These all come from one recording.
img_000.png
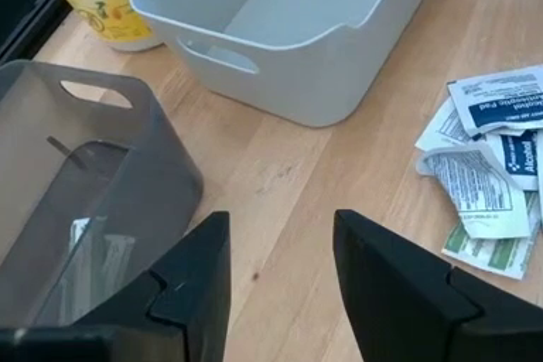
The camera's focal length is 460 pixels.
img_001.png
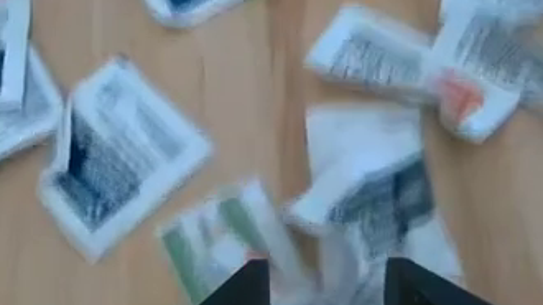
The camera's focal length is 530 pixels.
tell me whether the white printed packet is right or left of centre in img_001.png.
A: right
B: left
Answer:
B
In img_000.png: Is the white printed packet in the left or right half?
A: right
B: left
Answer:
A
